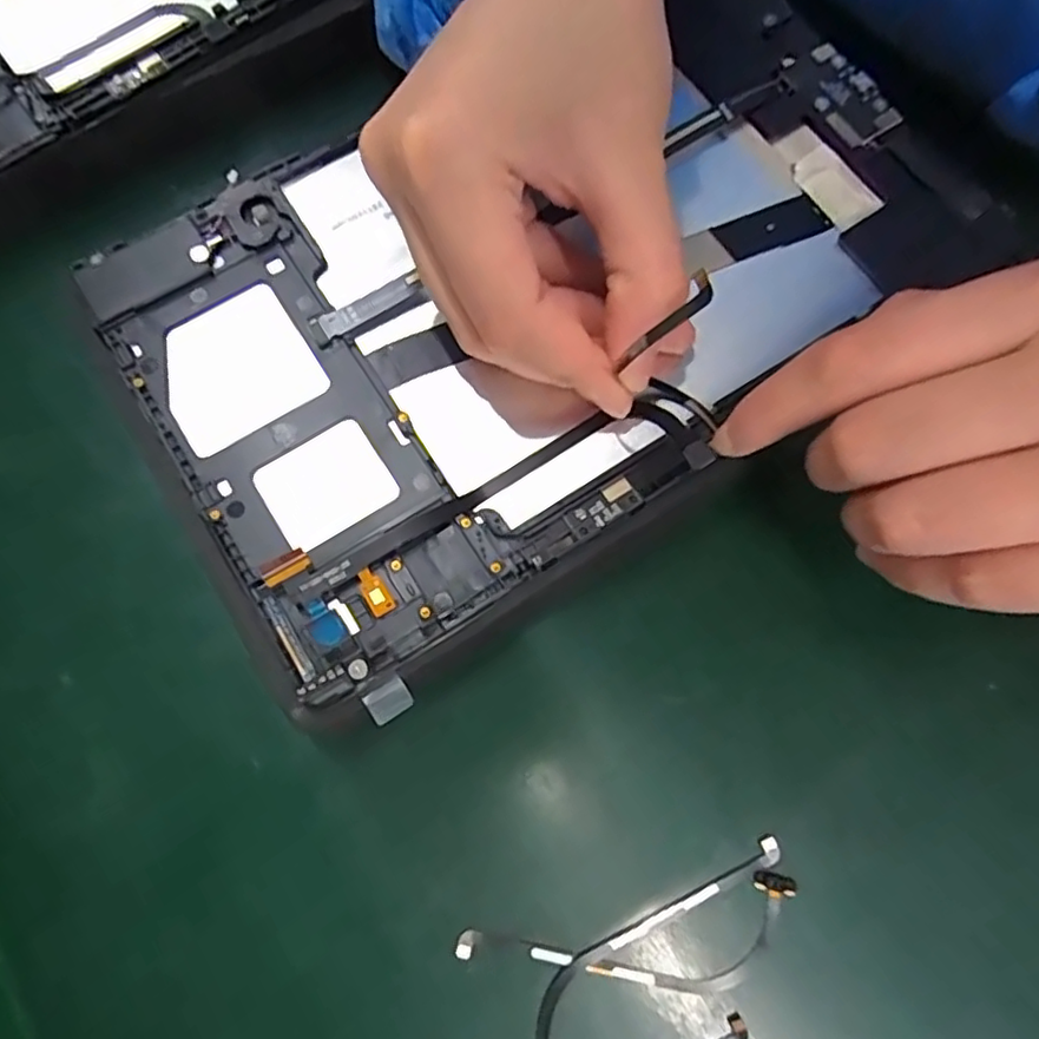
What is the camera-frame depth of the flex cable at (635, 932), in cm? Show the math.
Edges: (456, 960), (798, 887)
Physical size parallel to the image plane: about 8.9 cm
Size in the image = sqrt((798 - 456)^2 + (960 - 887)^2) = 350 px
Focal length: about 710 px
Distance from the camera = focal length * physical size / size in the image = 710 * 8.9 / 350 = 18.1 cm
